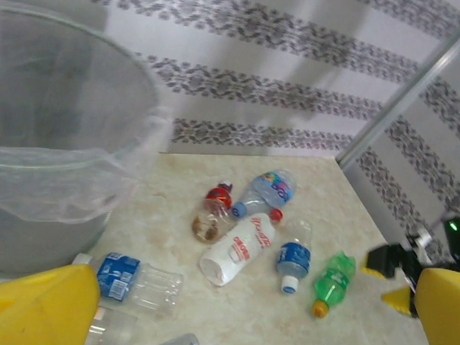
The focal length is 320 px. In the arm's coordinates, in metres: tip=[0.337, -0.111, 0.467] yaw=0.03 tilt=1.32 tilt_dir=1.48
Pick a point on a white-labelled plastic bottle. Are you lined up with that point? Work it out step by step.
White-labelled plastic bottle: pixel (127, 279)
Spot straight below the gripper: below the image
Error right in the image ≈ -0.016 m
Error up in the image ≈ 0.183 m
Image right, in the arm's axes = (cos(yaw), sin(yaw)) = (cos(0.03), sin(0.03)) = (1.000, 0.030)
Image up, in the arm's axes = (-sin(yaw), cos(yaw)) = (-0.030, 1.000)
Move = error right × image right + error up × image up = -0.016 × (1.000, 0.030) + 0.183 × (-0.030, 1.000) = (-0.021, 0.183) m
New position = tip + move = (0.337, -0.111) + (-0.021, 0.183) = (0.316, 0.072) m
Length of the move = √((-0.021)² + 0.183²) = 0.184 m
Lined up (within 0.02 m)? 0.184 ≥ 0.02, so no
